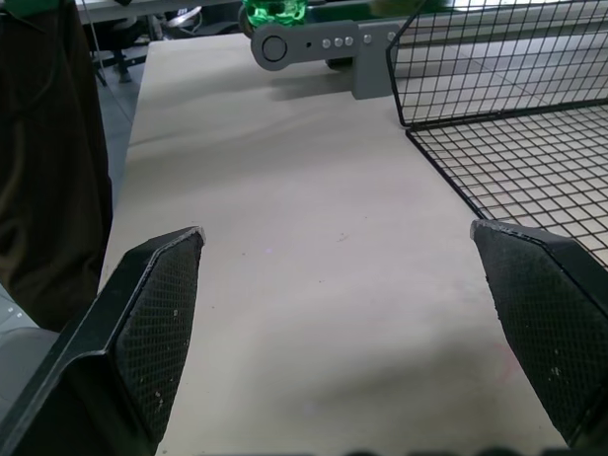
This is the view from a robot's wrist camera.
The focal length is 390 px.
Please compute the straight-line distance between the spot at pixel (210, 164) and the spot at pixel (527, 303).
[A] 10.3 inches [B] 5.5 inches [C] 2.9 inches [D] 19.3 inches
A

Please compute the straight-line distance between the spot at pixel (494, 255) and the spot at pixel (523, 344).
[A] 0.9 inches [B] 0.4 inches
A

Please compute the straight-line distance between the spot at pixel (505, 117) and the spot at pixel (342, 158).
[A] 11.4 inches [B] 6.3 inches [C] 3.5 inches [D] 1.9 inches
B

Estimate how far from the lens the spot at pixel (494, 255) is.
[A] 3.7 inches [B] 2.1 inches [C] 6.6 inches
A

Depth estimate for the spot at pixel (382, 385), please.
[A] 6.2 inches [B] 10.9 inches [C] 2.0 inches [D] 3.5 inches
A

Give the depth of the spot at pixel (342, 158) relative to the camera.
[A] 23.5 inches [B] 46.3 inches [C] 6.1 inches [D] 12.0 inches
D

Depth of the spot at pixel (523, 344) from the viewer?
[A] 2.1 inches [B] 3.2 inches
B

